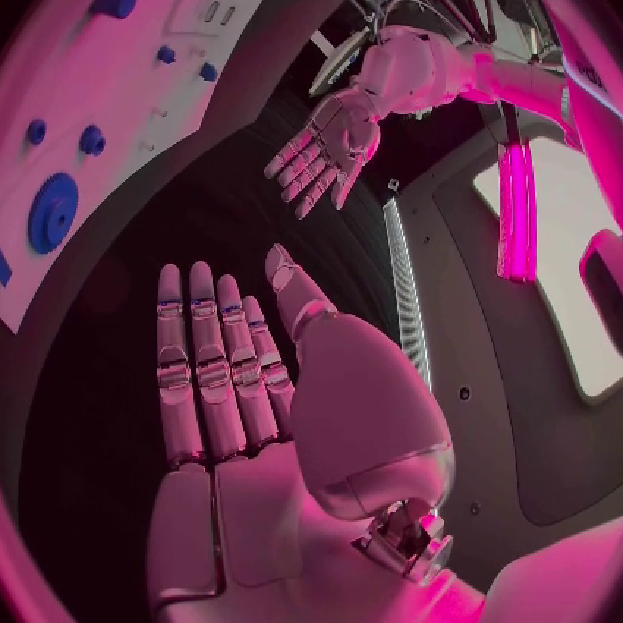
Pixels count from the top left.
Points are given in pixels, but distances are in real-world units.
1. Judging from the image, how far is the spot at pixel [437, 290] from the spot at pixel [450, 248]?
About 38.4 centimetres, straight-line.
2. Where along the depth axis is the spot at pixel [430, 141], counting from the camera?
I'd estimate 194.8 centimetres.
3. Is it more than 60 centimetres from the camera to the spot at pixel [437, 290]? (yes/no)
Yes.
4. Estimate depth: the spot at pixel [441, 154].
About 201.8 centimetres.
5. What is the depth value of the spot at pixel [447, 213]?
I'd say 168.0 centimetres.
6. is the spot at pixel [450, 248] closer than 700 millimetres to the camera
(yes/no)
No.
